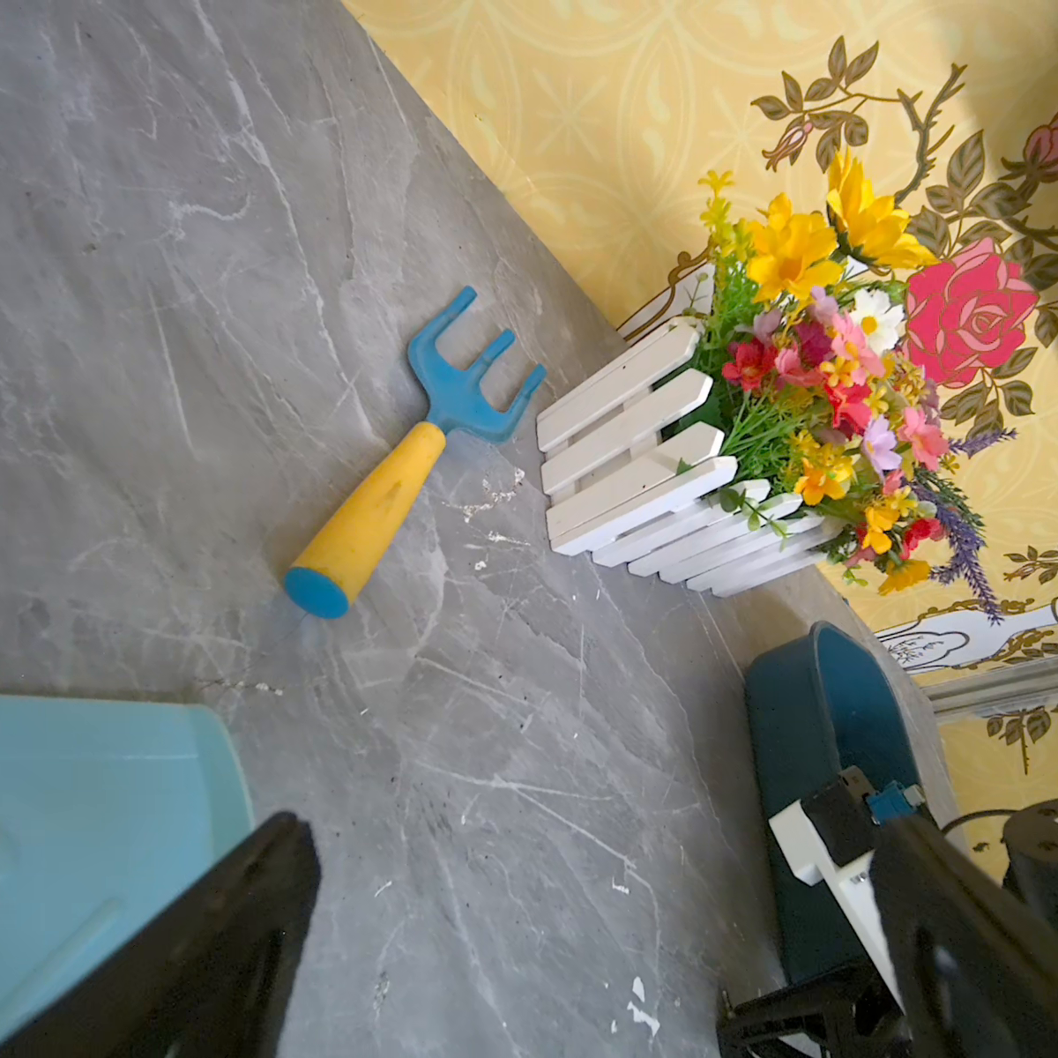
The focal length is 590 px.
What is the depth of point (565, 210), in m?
0.485
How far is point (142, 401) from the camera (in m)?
0.208
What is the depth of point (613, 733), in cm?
32.7
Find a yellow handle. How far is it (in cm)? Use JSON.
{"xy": [331, 570], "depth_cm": 21.3}
